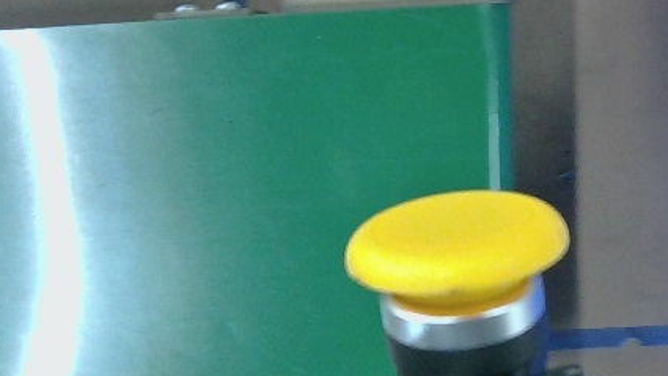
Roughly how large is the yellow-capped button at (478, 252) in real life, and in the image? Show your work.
True size: about 4.5 cm
Opposite edges: (346, 252), (565, 252)
Size in the image = 565 - 346 = 219 px
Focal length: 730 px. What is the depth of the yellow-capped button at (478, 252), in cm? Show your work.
Distance = focal length * true size / size in the image = 730 * 4.5 / 219 = 15.0 cm
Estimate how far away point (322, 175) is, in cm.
26.4
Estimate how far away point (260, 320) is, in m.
0.27
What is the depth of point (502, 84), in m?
0.26
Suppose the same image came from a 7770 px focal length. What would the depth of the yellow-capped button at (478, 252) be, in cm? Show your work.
Distance = focal length * true size / size in the image = 7770 * 4.5 / 219 = 159.7 cm
